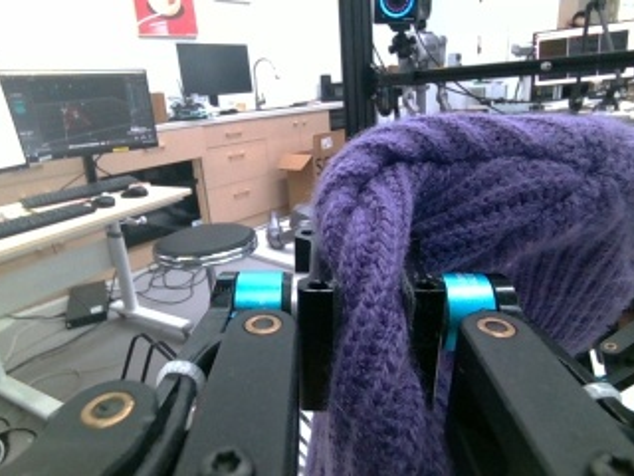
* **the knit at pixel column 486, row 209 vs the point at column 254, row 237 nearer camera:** knit at pixel column 486, row 209
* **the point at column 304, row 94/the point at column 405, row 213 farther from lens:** point at column 304, row 94
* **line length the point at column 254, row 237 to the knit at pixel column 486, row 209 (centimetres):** 126
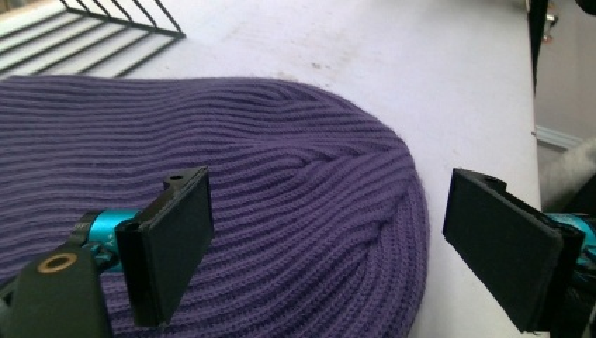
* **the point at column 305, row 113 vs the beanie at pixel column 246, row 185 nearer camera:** beanie at pixel column 246, row 185
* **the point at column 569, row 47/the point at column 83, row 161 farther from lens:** point at column 569, row 47
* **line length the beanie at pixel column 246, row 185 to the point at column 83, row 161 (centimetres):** 8
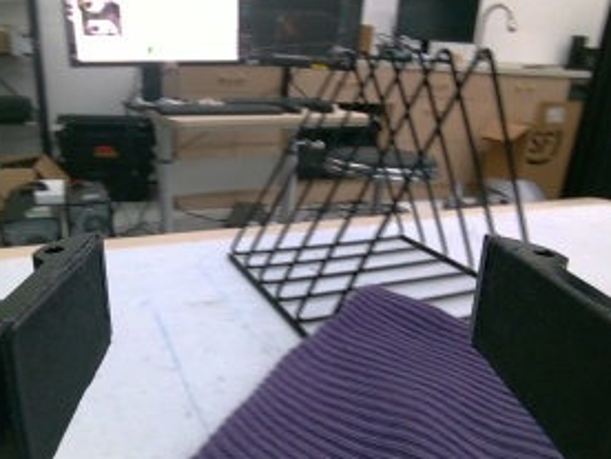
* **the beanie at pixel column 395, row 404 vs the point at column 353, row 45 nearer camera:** beanie at pixel column 395, row 404
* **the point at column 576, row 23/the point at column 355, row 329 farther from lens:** point at column 576, row 23
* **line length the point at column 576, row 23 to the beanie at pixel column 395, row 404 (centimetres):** 423
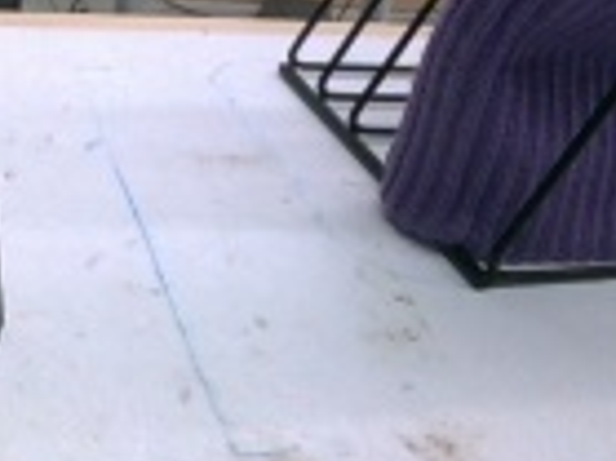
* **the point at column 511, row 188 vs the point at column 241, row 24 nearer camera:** point at column 511, row 188
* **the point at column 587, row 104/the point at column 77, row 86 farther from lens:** point at column 77, row 86
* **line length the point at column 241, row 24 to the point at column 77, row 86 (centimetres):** 12
